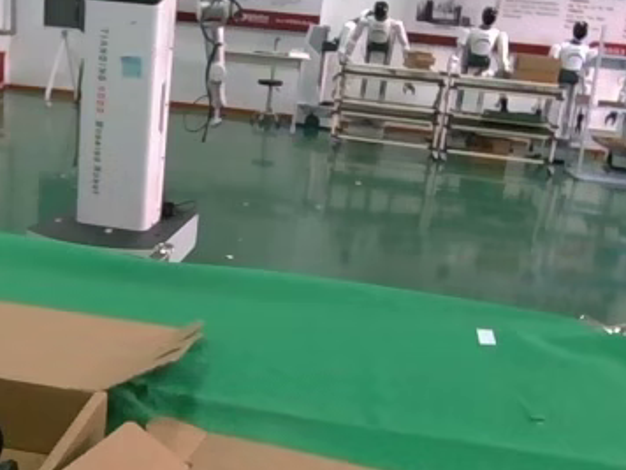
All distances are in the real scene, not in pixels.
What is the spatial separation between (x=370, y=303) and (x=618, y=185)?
5.52 m

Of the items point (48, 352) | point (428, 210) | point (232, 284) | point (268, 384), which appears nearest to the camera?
point (48, 352)

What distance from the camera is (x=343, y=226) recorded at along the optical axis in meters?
3.93

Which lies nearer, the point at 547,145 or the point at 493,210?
the point at 493,210

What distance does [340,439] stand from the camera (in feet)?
1.66

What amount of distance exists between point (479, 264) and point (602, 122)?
3.27 meters

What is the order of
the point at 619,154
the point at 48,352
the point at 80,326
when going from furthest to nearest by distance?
the point at 619,154
the point at 80,326
the point at 48,352

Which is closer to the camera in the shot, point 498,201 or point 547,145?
point 498,201

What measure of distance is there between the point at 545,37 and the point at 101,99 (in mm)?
5311

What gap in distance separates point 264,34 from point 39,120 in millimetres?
2330

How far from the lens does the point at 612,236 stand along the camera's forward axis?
4.37 meters

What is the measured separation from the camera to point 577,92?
6111mm

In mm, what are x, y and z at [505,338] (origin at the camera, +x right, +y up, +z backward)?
(190, -103, -710)

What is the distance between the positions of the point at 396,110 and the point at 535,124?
1183 millimetres

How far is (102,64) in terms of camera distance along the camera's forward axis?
2413 millimetres

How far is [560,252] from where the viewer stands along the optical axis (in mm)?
3941

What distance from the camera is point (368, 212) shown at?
4264 millimetres

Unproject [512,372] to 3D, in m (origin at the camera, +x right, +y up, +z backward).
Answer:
(0.177, -0.123, -0.641)

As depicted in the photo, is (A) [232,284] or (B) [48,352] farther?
(A) [232,284]

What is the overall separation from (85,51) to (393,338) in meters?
2.08

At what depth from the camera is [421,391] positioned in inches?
23.10

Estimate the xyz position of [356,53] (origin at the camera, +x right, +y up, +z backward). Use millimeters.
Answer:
(390, 1701, -6539)

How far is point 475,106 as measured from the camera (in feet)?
20.63
